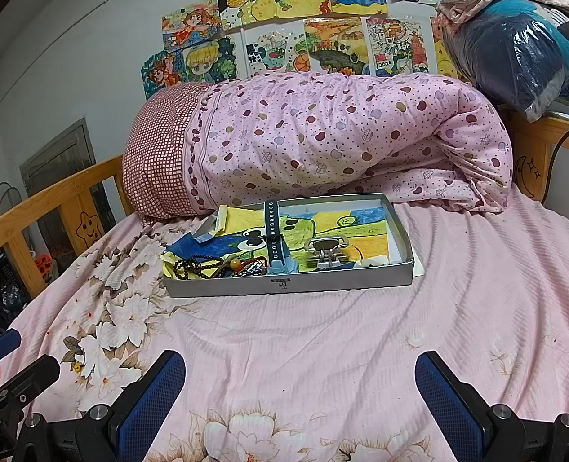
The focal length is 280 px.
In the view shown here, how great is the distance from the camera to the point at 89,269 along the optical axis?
0.49 m

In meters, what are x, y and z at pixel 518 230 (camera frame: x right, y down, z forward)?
(0.372, -0.019, 0.326)

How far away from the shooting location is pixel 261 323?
0.30 m

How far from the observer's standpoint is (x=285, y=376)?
0.740ft

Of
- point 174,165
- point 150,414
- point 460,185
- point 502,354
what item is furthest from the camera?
point 174,165

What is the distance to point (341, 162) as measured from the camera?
1.608 ft

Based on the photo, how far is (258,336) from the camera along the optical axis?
0.28m

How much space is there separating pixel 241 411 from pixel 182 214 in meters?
0.55

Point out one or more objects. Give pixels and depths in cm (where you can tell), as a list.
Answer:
- dark bead bracelet [190, 267]
- blue watch strap [272, 235]: 33.7 cm
- shallow grey tray [287, 286]: 33.5 cm

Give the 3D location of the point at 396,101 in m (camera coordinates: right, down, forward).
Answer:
(0.190, -0.238, 0.424)

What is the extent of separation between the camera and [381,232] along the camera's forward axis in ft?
1.43

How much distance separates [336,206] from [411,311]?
0.30 m

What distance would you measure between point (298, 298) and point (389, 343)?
0.423 feet

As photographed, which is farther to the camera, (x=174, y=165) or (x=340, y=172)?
(x=174, y=165)

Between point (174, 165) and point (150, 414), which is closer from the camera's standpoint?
point (150, 414)

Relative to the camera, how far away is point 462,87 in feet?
1.23

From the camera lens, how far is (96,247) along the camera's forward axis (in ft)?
1.75

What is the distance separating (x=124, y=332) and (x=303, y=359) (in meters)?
0.26
